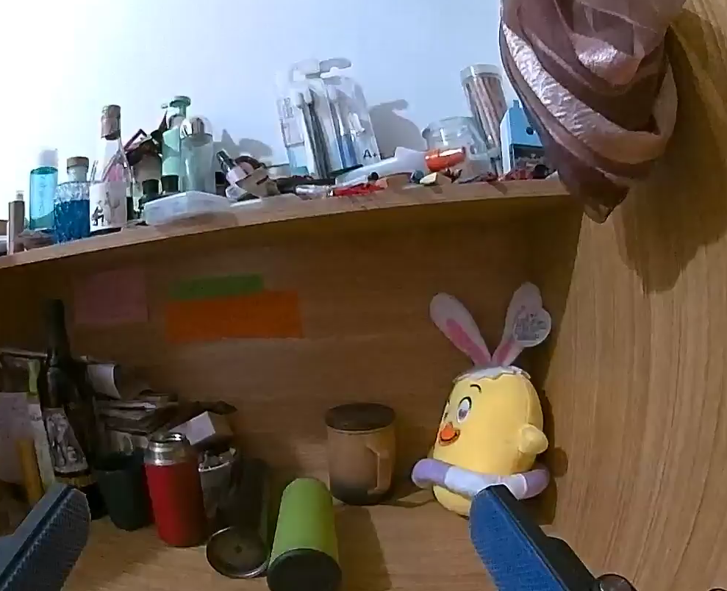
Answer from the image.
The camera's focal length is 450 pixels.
From the camera's viewpoint, the farther of the point at x=101, y=369 and the point at x=240, y=51 is the point at x=240, y=51.
Looking through the camera, the point at x=345, y=265 is about 24.4 in away.
Of the point at x=421, y=467 and the point at x=528, y=264, the one nearer the lens is the point at x=421, y=467.
Measured from the camera, the point at x=448, y=510 is 20.4 in away.
Looking through the camera, the point at x=34, y=184 is about 20.6 in away.
